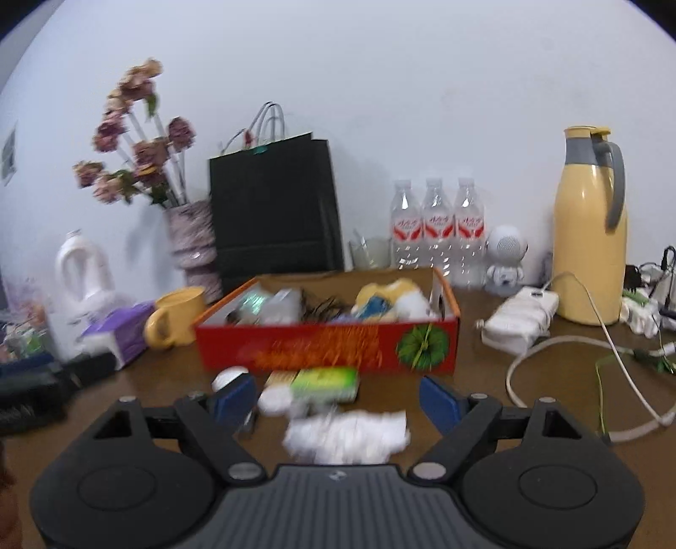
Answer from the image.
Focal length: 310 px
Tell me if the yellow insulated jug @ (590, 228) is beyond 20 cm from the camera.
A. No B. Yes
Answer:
B
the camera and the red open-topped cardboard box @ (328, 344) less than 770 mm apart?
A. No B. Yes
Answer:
B
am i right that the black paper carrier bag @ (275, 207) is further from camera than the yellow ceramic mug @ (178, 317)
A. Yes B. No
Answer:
A
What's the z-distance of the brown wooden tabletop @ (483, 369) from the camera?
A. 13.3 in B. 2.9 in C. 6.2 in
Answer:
A
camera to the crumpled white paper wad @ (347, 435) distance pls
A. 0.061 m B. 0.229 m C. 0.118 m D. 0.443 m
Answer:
B
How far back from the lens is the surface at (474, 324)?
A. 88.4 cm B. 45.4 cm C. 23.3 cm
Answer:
B
